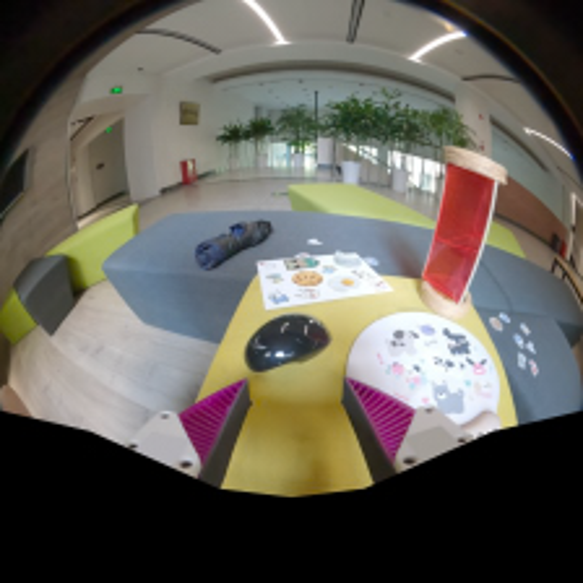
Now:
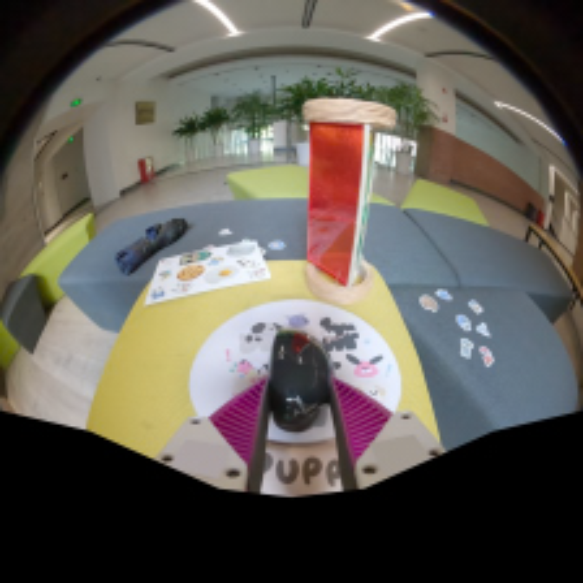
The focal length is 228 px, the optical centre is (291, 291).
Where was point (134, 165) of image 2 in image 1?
[176, 165]
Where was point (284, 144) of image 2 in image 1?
[330, 162]
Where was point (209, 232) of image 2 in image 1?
[296, 240]
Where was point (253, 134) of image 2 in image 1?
[297, 148]
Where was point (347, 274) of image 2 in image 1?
[460, 294]
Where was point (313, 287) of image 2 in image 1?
[432, 303]
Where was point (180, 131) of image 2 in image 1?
[224, 137]
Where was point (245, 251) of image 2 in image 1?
[353, 263]
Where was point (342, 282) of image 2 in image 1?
[455, 300]
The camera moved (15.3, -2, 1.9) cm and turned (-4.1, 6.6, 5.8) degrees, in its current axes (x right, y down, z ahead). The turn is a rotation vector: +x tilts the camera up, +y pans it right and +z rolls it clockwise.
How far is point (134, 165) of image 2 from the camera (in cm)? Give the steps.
Same point in image 1: (176, 165)
Lens distortion: too large to triangulate
Depth ≈ 326.9 cm
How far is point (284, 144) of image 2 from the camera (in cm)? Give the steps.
Same point in image 1: (330, 162)
Lens distortion: too large to triangulate
Depth ≈ 414.7 cm
